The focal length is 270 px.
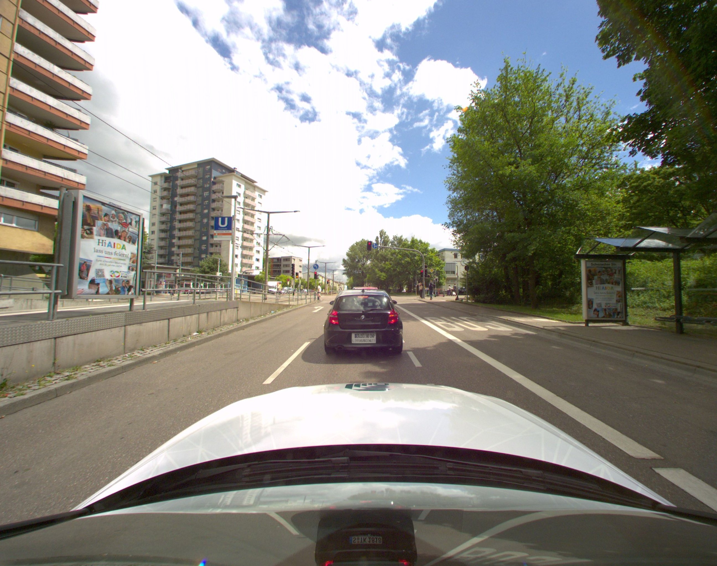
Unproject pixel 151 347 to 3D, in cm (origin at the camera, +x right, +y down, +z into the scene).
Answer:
(-471, 145, 597)

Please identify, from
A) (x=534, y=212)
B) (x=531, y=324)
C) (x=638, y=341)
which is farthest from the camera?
(x=534, y=212)

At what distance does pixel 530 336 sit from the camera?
7.64m

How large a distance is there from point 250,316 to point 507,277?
60.2ft

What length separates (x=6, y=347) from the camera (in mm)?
3655

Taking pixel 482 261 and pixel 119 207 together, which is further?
pixel 482 261

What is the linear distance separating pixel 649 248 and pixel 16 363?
13.6 m

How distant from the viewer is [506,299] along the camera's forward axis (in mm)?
19865

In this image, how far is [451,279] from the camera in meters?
63.3

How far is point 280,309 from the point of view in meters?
15.6

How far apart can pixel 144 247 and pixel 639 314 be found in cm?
1784

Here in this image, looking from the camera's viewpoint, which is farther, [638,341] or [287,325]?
[287,325]

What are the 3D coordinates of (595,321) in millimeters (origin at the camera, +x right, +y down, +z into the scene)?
(7783, 1310, 8984)

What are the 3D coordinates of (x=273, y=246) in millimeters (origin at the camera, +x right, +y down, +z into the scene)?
(-9795, -3716, 29291)

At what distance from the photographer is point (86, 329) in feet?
15.4

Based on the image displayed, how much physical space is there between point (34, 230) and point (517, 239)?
3527cm

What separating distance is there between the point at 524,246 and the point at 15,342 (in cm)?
1608

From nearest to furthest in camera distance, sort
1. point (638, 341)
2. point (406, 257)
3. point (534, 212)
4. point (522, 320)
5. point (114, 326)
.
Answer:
point (114, 326) → point (638, 341) → point (522, 320) → point (534, 212) → point (406, 257)

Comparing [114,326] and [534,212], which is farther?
[534,212]

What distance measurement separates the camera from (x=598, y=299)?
9013 mm

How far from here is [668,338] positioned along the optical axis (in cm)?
666

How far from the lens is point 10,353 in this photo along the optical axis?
12.1 ft

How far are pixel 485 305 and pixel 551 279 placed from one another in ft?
23.2
